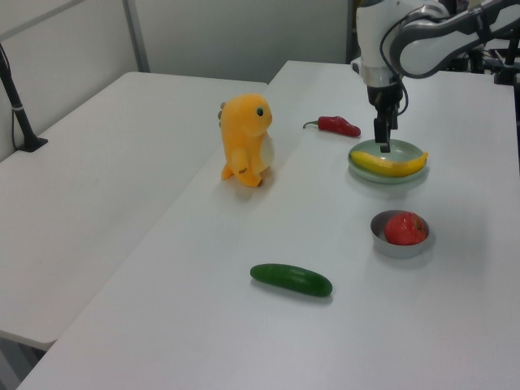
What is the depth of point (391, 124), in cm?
111.3
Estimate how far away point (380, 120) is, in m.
1.08
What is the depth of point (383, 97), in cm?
107.4
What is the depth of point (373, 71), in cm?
103.2
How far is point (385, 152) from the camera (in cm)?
115.5
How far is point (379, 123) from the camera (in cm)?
108.5
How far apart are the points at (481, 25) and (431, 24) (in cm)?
8.4
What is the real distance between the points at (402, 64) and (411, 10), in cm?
12.5
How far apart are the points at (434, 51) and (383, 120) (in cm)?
22.3
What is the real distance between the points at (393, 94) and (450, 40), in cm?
21.5
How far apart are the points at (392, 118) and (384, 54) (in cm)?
16.3
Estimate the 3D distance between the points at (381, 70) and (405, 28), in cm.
12.5
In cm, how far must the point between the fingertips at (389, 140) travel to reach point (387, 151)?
5.6
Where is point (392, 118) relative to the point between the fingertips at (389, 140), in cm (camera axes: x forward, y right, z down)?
-7.5, -1.4, -4.1
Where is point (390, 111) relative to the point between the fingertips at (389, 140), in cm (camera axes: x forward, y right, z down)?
-7.2, -1.7, -5.6
